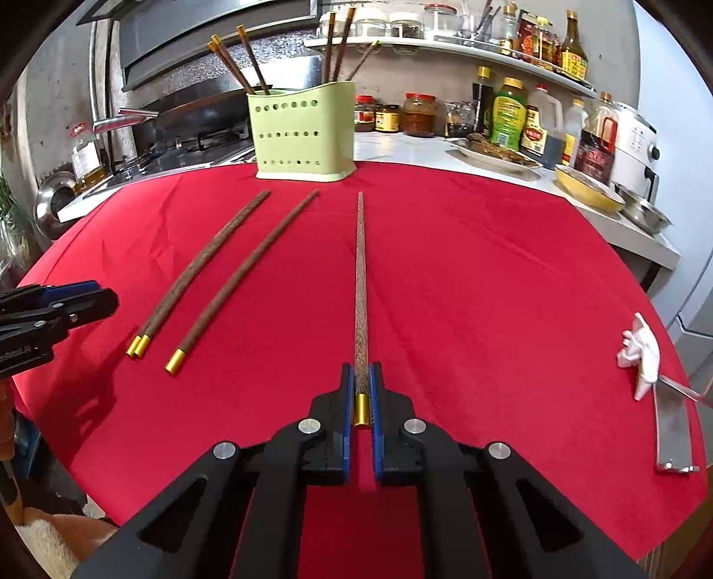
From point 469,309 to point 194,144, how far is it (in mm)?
795

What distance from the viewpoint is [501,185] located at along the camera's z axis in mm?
355

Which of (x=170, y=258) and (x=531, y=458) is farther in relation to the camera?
(x=170, y=258)

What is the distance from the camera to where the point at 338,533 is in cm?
8.0

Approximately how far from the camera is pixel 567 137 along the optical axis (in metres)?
0.495

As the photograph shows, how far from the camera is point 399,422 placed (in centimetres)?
7.8

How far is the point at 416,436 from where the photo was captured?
70mm

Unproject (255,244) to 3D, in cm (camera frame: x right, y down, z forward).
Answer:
(-9.0, -5.2, 22.1)

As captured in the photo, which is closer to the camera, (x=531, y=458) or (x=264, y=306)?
(x=531, y=458)

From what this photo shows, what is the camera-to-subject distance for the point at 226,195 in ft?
1.024

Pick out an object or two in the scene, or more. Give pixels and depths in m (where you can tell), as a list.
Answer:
- red cloth [490, 312]: 0.167 m
- single chopstick [242, 271]: 0.191 m
- pale green holder [305, 136]: 0.295 m
- yellow dish [588, 187]
- brown chopstick [359, 285]: 0.180 m

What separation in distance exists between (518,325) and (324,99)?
0.308 meters

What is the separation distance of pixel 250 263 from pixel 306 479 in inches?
6.82

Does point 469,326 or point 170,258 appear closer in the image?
point 469,326

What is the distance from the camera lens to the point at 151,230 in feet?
0.847

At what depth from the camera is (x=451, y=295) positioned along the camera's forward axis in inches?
7.01

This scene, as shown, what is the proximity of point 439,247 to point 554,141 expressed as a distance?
67.8 cm

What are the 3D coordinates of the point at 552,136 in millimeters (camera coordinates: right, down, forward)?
(523, -457, 503)
